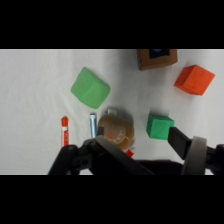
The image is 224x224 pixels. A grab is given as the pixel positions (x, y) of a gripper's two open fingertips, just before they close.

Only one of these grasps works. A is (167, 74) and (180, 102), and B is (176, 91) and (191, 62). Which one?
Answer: B

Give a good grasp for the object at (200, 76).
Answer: [[182, 67], [192, 98]]

